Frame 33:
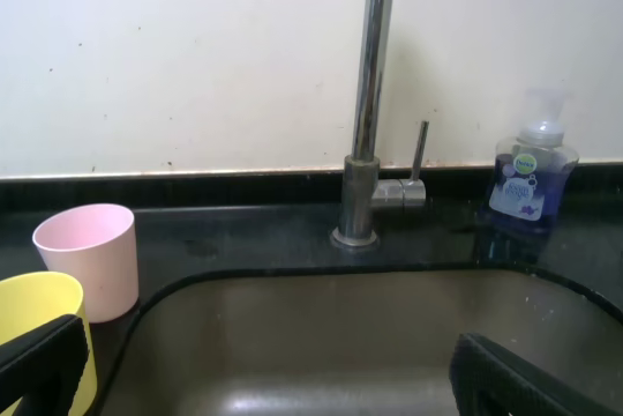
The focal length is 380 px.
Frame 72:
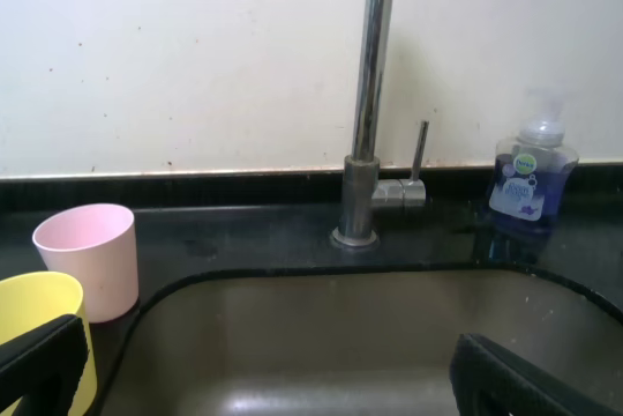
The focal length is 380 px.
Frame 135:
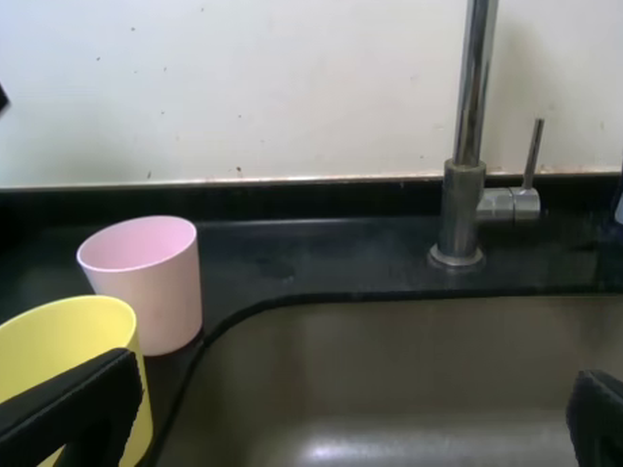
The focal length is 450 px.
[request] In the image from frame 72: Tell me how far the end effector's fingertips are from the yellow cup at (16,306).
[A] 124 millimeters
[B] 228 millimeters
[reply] B
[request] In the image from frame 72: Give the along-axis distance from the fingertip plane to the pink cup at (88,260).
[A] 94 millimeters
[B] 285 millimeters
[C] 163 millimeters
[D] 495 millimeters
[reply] C
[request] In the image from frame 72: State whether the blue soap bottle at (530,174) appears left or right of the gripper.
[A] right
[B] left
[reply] A
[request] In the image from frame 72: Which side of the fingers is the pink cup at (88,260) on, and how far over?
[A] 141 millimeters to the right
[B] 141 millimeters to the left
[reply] B
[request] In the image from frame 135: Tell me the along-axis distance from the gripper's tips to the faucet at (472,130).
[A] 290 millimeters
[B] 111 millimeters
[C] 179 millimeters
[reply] A
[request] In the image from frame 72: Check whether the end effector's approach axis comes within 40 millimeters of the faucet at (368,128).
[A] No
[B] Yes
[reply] A
